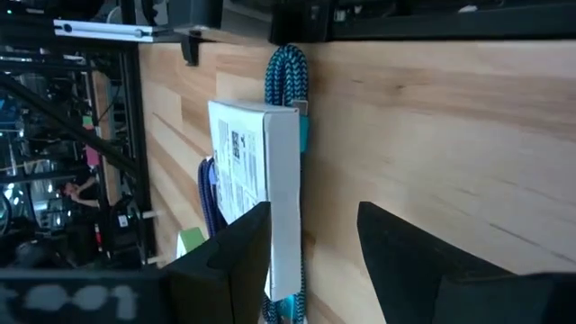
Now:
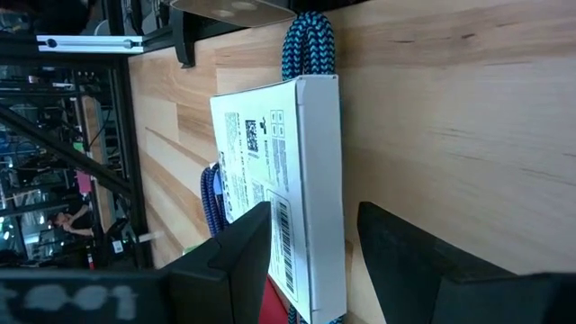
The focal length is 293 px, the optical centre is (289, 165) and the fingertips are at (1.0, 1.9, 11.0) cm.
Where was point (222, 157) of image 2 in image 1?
[216, 154]
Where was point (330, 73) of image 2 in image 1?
[300, 100]
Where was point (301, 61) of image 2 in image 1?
[281, 85]
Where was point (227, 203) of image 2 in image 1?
[218, 194]
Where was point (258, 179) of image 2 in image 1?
[239, 180]
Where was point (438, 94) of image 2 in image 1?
[379, 128]
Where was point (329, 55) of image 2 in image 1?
[302, 83]
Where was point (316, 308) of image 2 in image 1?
[275, 286]
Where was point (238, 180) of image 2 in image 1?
[226, 177]
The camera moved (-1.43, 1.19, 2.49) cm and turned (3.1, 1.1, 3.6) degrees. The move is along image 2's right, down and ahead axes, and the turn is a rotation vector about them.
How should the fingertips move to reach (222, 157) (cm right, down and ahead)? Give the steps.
Match in image 1: (216, 154)
Lens distortion: small
Without the rotation = (216, 154) rotated by (-3.1, -1.1, -3.6) degrees = (210, 175)
Shift in y = 175 - 157 = 18 px
Pixels from centre = 175 - 165 = 10 px
Depth = (focal length * move down - pixels from centre * move ahead) / shift = (293 * 1.19 - 10 * 2.49) / 18 = (348.67 - 24.9) / 18 = 323.77 / 18 = 18.0 cm
Right of the camera = (x - centre x) * depth / focal length = (222 - 289) * 18.0 / 293 = -4.1 cm
Down from the camera = (y - centre y) * depth / focal length = (157 - 165) * 18.0 / 293 = -0.5 cm
From the fingertips = (right, down, depth) - fingertips = (-4.1, -0.5, 18.0) - (1.0, 1.9, 11.0) = (-5.1, -2.4, 7.0) cm
Between the fingers? no
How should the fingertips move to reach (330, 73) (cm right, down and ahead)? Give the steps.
Match in image 1: (300, 100)
Lens distortion: small
Without the rotation = (300, 100) rotated by (-3.1, -1.1, -3.6) degrees = (291, 116)
Shift in y = 116 - 73 = 43 px
Pixels from centre = 116 - 165 = -49 px
Depth = (focal length * move down - pixels from centre * move ahead) / shift = (293 * 1.19 - (-49) * 2.49) / 43 = (348.67 - (-122.01)) / 43 = 470.68 / 43 = 10.9 cm
Right of the camera = (x - centre x) * depth / focal length = (330 - 289) * 10.9 / 293 = 1.5 cm
Down from the camera = (y - centre y) * depth / focal length = (73 - 165) * 10.9 / 293 = -3.4 cm
From the fingertips = (right, down, depth) - fingertips = (1.5, -3.4, 10.9) - (1.0, 1.9, 11.0) = (0.5, -5.3, -0.1) cm
Between the fingers? no
